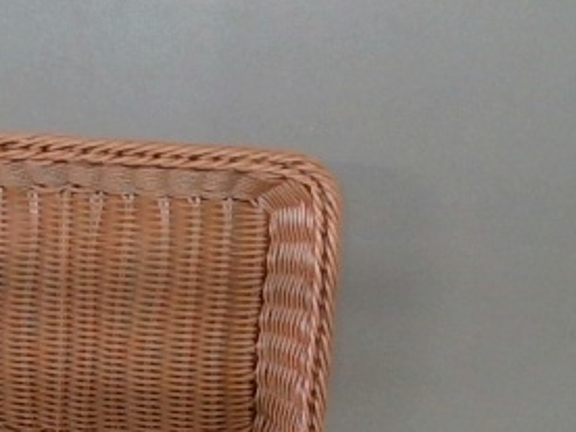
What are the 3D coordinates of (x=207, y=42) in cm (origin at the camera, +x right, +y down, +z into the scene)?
(-5.2, -11.0, 52.0)

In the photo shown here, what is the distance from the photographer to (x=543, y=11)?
0.555 m

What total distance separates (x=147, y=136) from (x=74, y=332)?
0.457 ft

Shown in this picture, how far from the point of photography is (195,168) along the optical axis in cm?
47.2

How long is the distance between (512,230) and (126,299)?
0.263m

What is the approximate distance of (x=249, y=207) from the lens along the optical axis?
1.753 ft

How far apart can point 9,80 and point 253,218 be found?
7.11 inches

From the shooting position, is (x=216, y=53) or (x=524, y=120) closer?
(x=216, y=53)

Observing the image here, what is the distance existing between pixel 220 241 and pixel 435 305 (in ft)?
0.507

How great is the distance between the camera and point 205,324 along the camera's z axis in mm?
540

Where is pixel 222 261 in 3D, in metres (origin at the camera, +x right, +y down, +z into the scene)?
(-0.044, 0.031, 0.536)

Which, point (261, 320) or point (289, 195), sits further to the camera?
point (261, 320)

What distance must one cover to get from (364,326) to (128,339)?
0.161 metres

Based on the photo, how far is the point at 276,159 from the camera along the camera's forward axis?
18.83 inches

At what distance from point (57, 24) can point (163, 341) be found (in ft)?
0.714

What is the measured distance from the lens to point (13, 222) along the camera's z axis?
0.509 m

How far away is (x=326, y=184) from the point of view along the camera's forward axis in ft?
1.590

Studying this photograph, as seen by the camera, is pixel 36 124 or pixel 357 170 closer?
pixel 36 124

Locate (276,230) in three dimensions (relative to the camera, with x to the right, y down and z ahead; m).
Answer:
(-0.009, 0.010, 0.534)

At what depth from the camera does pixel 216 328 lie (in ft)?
1.777

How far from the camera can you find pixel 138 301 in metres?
0.530
